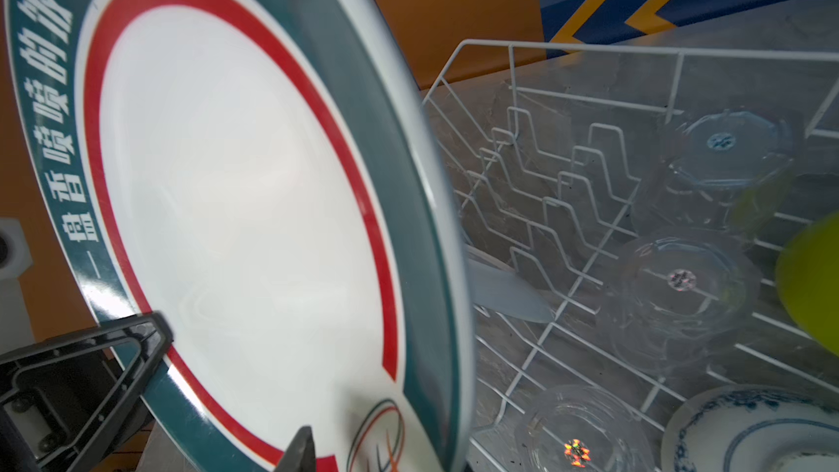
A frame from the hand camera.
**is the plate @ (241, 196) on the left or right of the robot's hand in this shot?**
left

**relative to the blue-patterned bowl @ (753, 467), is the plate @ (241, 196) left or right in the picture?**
left

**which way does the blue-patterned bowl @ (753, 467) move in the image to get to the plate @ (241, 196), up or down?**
up

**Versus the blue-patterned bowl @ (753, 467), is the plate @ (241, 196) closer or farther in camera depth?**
closer

